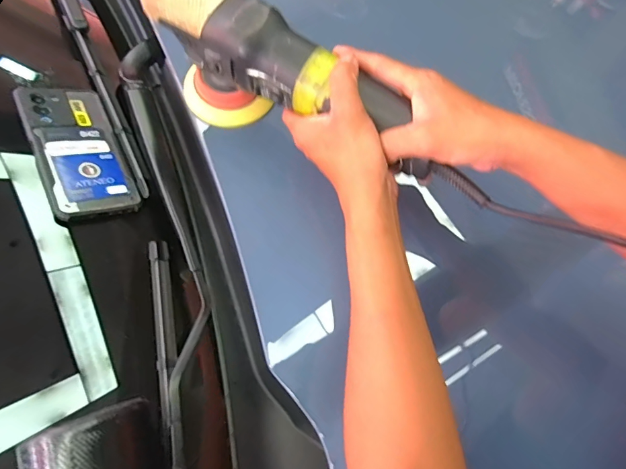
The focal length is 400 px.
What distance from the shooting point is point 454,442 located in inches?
11.04

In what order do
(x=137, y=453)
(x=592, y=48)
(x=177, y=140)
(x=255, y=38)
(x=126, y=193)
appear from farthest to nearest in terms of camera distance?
(x=592, y=48), (x=177, y=140), (x=126, y=193), (x=255, y=38), (x=137, y=453)

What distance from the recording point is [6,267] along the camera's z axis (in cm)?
178.9

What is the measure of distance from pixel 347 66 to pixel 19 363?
181.6 cm

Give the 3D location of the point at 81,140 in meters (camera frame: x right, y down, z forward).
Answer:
(-0.244, -0.100, 0.449)

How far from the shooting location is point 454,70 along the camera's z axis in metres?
1.902

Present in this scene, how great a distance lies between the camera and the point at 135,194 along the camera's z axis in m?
0.444

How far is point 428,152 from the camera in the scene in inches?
12.57

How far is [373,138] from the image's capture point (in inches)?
12.65

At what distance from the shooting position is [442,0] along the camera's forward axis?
69.88 inches

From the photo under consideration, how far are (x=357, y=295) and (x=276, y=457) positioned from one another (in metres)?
0.209

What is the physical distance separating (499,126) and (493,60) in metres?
1.666

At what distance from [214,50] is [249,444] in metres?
0.368

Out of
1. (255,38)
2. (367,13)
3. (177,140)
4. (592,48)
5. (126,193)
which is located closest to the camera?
(255,38)

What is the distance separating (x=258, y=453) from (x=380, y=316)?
20.8 centimetres

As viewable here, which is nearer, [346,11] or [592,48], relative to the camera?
[592,48]

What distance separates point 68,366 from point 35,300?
32.3 centimetres

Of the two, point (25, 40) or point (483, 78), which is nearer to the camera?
point (25, 40)

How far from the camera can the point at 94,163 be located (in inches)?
17.50

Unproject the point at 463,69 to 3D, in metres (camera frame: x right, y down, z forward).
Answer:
(0.724, -0.789, 1.873)

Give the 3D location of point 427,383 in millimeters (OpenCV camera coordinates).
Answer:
(82, 106, 281)

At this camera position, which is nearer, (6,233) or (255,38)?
(255,38)

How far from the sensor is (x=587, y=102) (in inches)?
60.11
